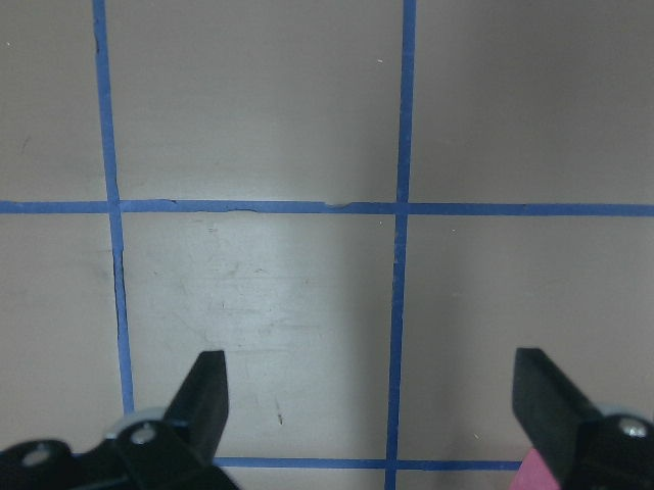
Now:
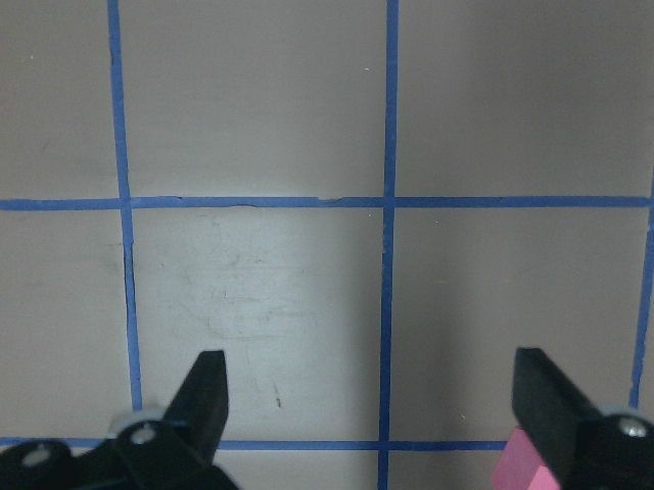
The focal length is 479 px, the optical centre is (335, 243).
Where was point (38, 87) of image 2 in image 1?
[16, 78]
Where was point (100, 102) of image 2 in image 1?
[85, 95]
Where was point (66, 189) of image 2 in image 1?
[50, 190]
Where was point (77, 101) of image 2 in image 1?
[59, 94]
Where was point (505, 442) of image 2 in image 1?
[520, 462]
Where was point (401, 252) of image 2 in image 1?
[413, 262]
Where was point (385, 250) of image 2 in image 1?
[397, 260]
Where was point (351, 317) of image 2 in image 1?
[358, 331]
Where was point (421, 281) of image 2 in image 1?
[435, 293]
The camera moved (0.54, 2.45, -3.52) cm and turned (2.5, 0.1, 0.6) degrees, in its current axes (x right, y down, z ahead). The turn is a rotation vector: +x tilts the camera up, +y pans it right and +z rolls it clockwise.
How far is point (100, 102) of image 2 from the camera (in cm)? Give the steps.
In image 1: (85, 95)
Lens distortion: small
Corrected for the turn = (85, 95) rotated by (-2.5, -0.1, -0.6) degrees = (86, 120)
Parallax in y = 120 − 102 = 18 px
Pixels from centre = 120 − 243 = -123 px
Depth = (focal length × move down − pixels from centre × move ahead) ÷ parallax = (479 × 2.45 − (-123) × (-3.52)) ÷ 18 = (1173.55 − 432.96) ÷ 18 = 740.59 ÷ 18 = 41.1 cm
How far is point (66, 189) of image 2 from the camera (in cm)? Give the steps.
In image 1: (50, 190)
Lens distortion: small
Corrected for the turn = (50, 190) rotated by (-2.5, -0.1, -0.6) degrees = (50, 214)
Parallax in y = 214 − 189 = 25 px
Pixels from centre = 214 − 243 = -29 px
Depth = (focal length × move down − pixels from centre × move ahead) ÷ parallax = (479 × 2.45 − (-29) × (-3.52)) ÷ 25 = (1173.55 − 102.08) ÷ 25 = 1071.47 ÷ 25 = 42.9 cm
